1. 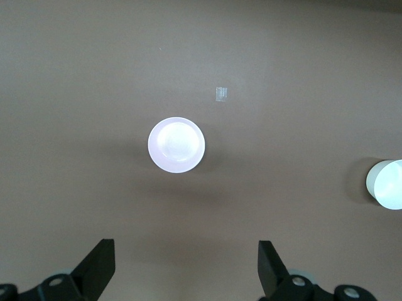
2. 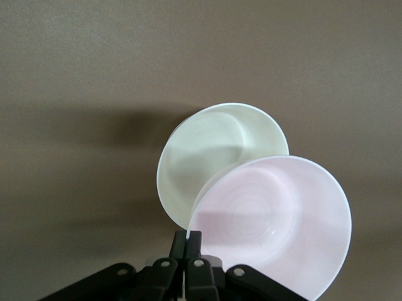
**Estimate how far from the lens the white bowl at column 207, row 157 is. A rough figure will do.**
25cm.

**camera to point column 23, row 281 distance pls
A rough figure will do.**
23cm.

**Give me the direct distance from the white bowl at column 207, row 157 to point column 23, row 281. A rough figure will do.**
22cm.

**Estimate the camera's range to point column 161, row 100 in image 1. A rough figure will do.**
55cm.

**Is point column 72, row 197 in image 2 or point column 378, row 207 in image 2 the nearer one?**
Point column 72, row 197 in image 2.

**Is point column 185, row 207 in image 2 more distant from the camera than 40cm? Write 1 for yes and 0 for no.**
0

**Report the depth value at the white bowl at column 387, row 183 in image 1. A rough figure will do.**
56cm.

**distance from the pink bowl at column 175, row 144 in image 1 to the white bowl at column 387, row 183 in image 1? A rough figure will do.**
50cm.

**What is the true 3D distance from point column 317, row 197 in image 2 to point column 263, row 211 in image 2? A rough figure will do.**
5cm.

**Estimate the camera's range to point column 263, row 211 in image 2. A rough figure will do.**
20cm.

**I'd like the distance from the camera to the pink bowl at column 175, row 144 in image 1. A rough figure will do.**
57cm.

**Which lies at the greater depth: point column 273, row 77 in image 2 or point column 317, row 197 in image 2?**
Point column 273, row 77 in image 2.

